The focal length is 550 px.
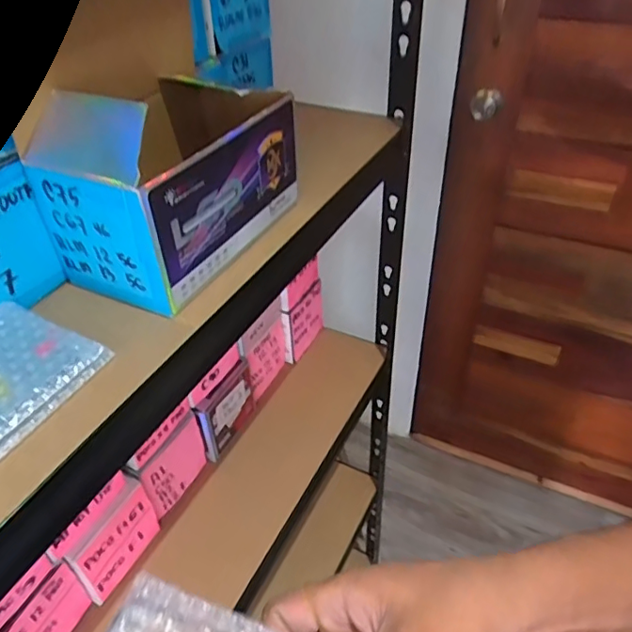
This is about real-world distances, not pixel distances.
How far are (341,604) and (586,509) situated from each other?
1506 mm

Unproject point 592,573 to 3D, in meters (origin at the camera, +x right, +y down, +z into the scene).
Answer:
(0.152, 0.142, 0.305)

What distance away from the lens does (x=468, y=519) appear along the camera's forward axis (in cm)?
152.6

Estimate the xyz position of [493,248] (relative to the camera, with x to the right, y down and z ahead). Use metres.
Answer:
(0.388, -0.147, 1.211)

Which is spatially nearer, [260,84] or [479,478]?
[260,84]

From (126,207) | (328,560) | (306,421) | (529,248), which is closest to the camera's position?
(126,207)

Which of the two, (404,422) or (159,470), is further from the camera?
(404,422)

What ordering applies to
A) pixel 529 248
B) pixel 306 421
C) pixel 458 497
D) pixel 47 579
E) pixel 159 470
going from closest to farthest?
pixel 47 579 → pixel 159 470 → pixel 306 421 → pixel 529 248 → pixel 458 497

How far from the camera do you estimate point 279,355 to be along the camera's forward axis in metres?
0.78

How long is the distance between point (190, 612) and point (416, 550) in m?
1.29

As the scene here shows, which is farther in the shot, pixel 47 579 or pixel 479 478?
pixel 479 478

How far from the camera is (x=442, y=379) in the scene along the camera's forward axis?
1.50 metres

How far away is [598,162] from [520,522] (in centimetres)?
94.4

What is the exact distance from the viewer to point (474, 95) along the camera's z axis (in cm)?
91.5

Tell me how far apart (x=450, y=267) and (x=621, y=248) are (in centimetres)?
33.6

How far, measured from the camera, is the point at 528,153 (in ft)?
3.47

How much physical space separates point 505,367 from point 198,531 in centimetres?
94.5

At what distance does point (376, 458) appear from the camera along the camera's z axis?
103.4 cm

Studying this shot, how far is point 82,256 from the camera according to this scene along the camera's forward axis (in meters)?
0.37

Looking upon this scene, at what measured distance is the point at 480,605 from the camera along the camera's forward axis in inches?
10.55

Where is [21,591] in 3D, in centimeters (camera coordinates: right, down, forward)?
(-25.2, 23.5, 47.3)

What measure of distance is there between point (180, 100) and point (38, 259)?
0.16m

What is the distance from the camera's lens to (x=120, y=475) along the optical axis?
0.55 meters
